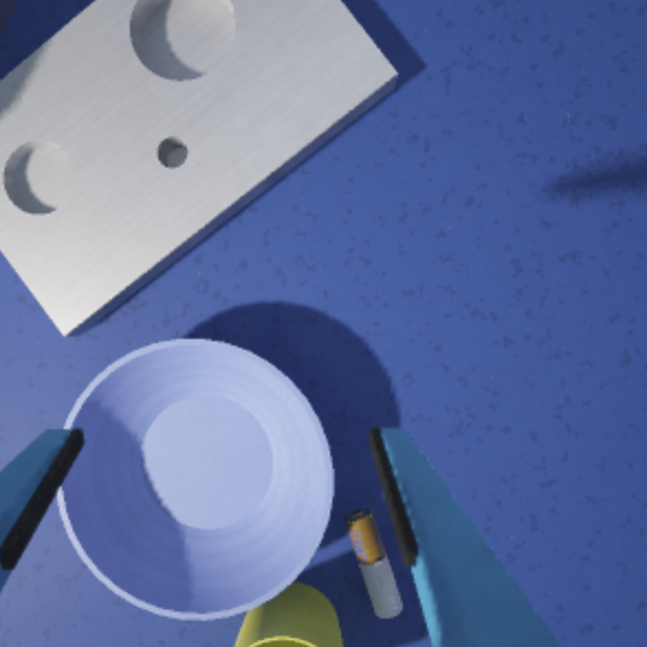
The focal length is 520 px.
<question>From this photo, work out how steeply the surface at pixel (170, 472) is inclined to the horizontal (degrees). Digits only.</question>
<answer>0</answer>
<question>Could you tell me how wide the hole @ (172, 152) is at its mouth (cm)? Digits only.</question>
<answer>1.5</answer>
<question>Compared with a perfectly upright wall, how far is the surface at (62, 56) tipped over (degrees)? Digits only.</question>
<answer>90</answer>
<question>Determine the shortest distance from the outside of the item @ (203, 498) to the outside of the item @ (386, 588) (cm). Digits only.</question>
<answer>2.2</answer>
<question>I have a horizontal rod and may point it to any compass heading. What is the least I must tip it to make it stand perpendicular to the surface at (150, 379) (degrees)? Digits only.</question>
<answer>41</answer>
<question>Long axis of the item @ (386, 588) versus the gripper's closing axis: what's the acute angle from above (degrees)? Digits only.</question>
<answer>72</answer>
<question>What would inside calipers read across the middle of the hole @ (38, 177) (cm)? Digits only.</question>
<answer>3.7</answer>
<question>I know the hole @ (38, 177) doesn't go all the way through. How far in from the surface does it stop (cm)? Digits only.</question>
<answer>0.9</answer>
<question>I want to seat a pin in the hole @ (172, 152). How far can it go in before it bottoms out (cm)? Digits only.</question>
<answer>1.6</answer>
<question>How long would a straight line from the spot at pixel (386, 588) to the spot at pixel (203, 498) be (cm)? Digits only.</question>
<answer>10.0</answer>
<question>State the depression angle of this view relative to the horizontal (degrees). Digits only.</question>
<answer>90</answer>
